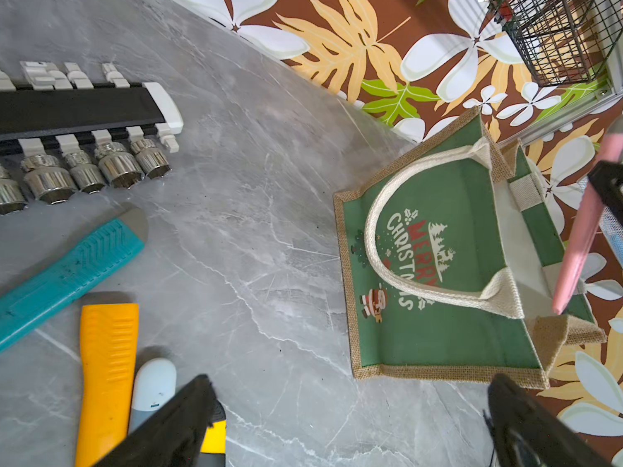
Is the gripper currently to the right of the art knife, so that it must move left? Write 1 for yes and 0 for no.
0
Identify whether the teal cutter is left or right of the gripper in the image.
left
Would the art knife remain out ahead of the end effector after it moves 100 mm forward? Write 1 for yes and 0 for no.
1
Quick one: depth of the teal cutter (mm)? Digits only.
199
